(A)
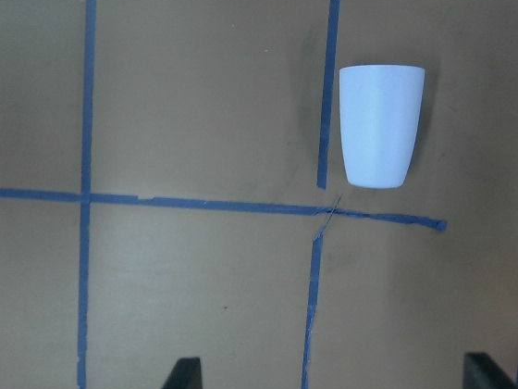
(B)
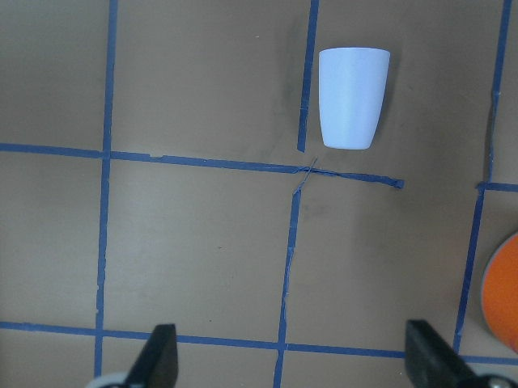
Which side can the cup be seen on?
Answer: right
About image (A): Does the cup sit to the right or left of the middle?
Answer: right
